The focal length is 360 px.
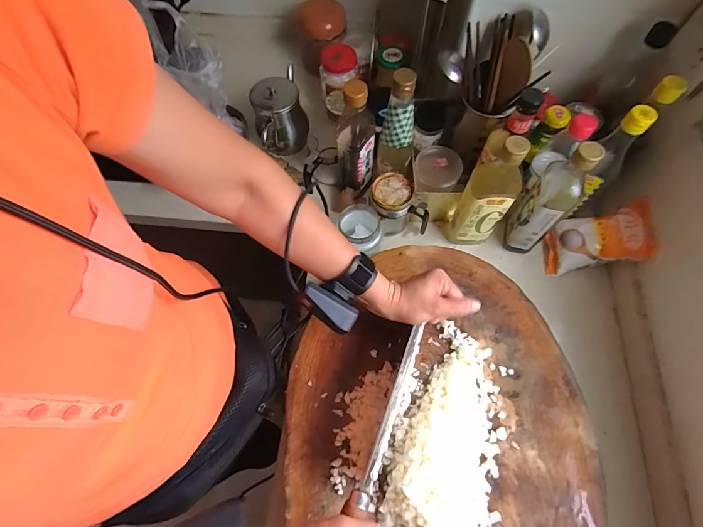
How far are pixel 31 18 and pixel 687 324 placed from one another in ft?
2.489

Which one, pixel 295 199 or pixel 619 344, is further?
pixel 619 344

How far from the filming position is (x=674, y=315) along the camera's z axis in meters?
0.546

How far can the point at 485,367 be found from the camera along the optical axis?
19.77 inches

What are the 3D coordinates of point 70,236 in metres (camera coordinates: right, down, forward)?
(-0.152, -0.014, 0.194)

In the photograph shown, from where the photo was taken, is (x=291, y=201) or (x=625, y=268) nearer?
(x=291, y=201)

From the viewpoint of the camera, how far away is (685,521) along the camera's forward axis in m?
0.474

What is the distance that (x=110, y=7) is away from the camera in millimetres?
203

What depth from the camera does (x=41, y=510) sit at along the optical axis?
0.750ft

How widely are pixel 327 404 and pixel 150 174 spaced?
34.7 centimetres

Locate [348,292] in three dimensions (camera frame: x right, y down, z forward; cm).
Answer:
(-0.4, 3.4, 42.3)

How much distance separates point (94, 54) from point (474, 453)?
0.520m

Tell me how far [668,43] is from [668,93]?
0.303 ft

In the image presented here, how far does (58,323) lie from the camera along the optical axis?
19.4 cm

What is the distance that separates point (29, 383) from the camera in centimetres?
18.7

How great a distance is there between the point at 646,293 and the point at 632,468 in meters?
0.273

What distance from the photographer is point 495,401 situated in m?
0.482

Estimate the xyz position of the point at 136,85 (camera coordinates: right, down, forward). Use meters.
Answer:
(-0.125, -0.104, 0.209)

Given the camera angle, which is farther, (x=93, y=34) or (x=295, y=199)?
(x=295, y=199)

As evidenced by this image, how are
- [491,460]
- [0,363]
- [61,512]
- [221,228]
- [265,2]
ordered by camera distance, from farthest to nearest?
[265,2], [221,228], [491,460], [61,512], [0,363]

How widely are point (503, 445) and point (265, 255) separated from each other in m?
0.518

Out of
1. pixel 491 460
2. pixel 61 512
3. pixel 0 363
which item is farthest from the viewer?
pixel 491 460

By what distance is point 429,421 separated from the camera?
0.446 m
